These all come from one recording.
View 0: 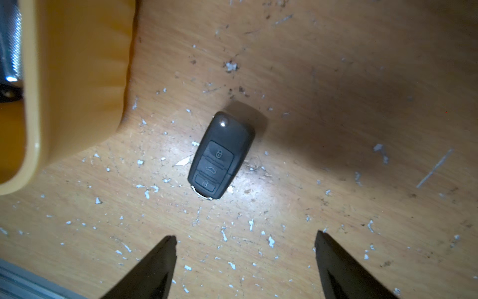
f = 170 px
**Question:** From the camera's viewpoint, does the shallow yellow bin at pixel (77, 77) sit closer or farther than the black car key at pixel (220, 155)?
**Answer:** closer

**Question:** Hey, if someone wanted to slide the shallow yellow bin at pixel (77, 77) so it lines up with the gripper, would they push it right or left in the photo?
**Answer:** right

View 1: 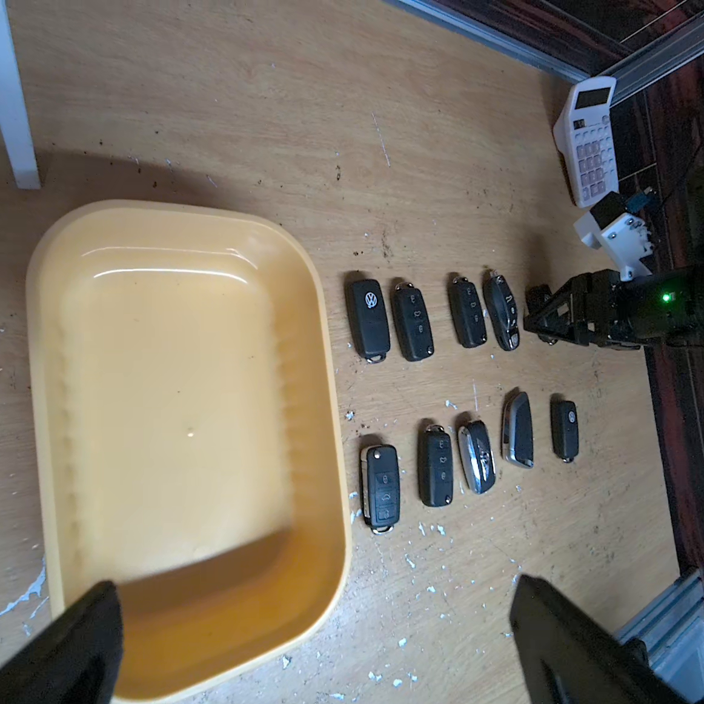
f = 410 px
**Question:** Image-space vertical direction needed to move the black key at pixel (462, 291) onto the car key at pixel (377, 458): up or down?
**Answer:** down

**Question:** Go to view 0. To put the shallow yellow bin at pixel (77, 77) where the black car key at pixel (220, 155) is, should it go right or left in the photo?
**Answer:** right

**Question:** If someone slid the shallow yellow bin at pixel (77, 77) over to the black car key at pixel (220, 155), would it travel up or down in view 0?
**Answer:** down

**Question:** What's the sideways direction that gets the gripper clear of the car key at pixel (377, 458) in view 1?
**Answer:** left

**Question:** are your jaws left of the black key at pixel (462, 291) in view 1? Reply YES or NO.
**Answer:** YES

